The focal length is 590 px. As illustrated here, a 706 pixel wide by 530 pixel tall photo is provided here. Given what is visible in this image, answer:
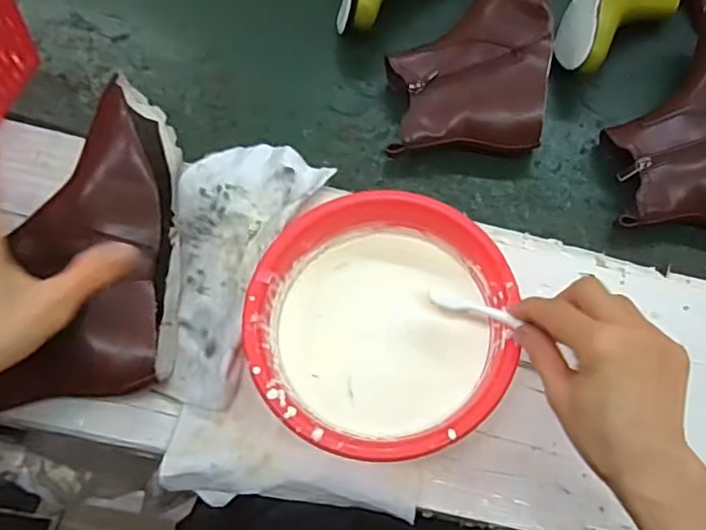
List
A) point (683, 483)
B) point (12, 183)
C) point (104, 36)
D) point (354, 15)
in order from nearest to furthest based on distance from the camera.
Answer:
point (683, 483) → point (12, 183) → point (354, 15) → point (104, 36)

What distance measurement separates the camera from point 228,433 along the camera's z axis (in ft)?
1.54

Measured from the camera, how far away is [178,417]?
1.560 feet

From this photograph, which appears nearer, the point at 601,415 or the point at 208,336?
the point at 601,415

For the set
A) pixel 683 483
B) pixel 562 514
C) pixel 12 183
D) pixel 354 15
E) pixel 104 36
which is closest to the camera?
pixel 683 483

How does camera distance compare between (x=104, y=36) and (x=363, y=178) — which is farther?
(x=104, y=36)

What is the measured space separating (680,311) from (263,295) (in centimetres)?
35.6

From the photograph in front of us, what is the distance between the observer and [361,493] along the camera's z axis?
45.6 cm

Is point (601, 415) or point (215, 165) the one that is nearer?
point (601, 415)

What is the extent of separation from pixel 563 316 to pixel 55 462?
2.605 ft

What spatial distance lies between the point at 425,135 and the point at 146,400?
1.071 feet

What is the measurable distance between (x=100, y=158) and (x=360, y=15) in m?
0.28

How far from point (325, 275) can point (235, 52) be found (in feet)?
1.02

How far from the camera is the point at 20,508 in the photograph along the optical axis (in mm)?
1149

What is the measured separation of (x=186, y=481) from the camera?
1.543 ft

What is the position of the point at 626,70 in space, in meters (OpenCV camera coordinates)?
(0.315, -0.223, 0.632)

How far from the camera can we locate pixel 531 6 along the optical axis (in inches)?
22.50

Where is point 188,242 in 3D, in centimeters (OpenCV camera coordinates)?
(-12.9, -1.9, 52.2)

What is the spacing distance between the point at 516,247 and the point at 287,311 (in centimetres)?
20.5

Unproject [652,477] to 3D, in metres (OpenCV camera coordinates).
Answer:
(0.168, 0.119, 0.309)

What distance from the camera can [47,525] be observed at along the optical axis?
116.1cm

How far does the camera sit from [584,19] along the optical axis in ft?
1.87

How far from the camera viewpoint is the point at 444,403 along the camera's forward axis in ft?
1.43
